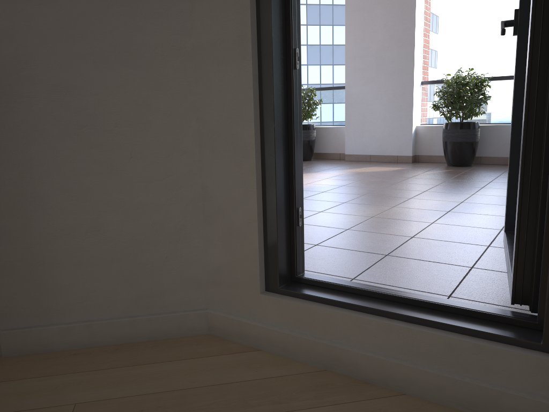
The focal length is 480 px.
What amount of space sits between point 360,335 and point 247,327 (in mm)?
421

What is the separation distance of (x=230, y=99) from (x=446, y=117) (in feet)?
16.3

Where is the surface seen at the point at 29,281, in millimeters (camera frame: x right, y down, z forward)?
(-842, 261, 1636)

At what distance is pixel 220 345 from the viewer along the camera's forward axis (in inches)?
66.6

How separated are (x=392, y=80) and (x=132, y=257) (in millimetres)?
5553

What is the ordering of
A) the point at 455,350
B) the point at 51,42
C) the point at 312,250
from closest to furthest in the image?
the point at 455,350, the point at 51,42, the point at 312,250

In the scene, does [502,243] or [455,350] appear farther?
[502,243]

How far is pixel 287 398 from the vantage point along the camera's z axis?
1363 mm

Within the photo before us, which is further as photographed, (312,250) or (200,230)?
(312,250)

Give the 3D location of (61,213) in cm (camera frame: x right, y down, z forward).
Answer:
(-72, 2, 162)

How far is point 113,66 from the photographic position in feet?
5.14

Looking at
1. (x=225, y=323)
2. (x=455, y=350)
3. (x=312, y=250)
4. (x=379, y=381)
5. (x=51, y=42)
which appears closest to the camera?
(x=455, y=350)

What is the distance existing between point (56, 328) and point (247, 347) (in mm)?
677

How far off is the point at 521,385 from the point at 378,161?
18.8 ft

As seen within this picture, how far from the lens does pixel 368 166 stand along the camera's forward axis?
249 inches

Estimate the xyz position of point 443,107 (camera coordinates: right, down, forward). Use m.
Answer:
(2.08, -1.21, 5.86)

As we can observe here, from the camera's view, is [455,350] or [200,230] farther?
[200,230]

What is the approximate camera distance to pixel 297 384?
143 centimetres

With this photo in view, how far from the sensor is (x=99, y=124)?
62.6 inches

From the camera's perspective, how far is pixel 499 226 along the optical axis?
288 centimetres

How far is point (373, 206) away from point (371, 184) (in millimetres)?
1165

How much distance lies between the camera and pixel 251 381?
146cm

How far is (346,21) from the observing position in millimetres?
6680
